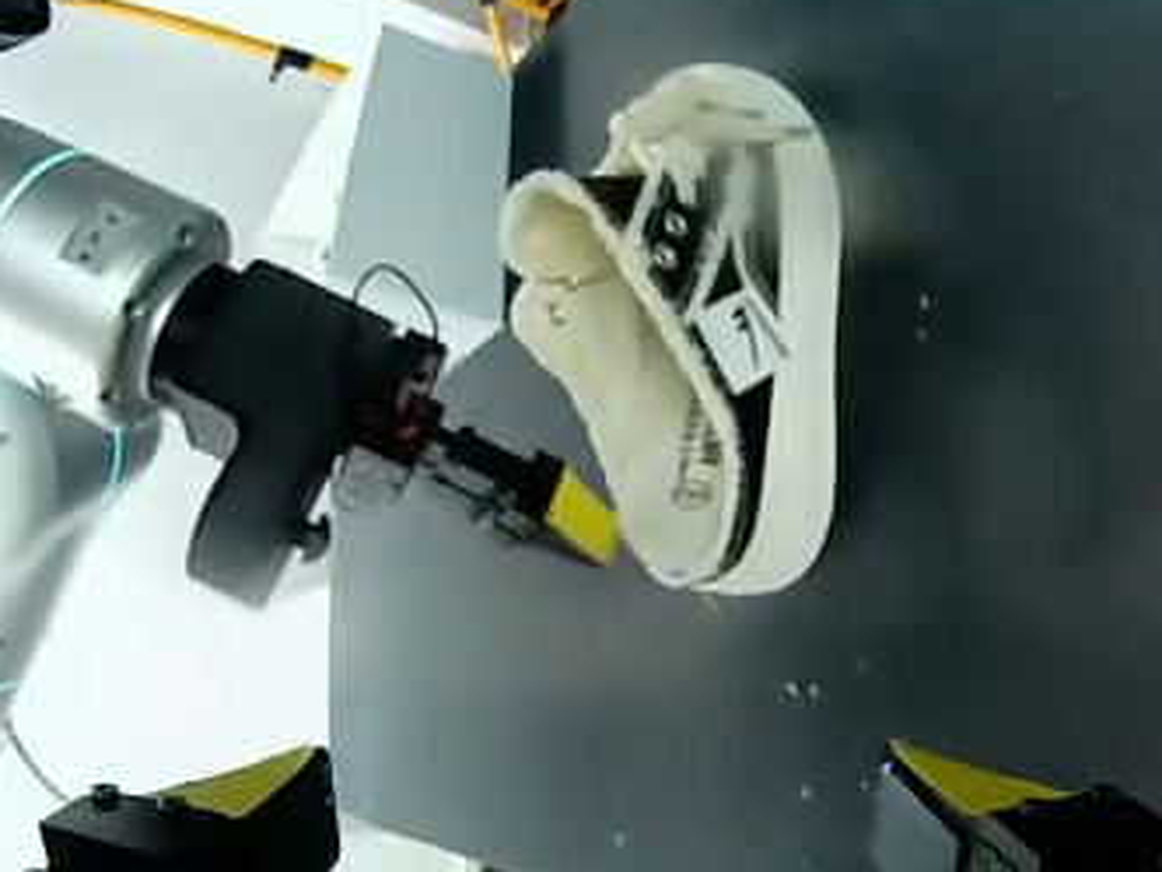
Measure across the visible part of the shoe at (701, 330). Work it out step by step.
True size ~ 13.6 cm
Endpoints: (512, 330), (834, 330)
Size in pixels = 834 - 512 = 322 px
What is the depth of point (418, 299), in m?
0.497
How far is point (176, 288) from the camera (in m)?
0.223
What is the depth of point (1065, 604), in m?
0.206
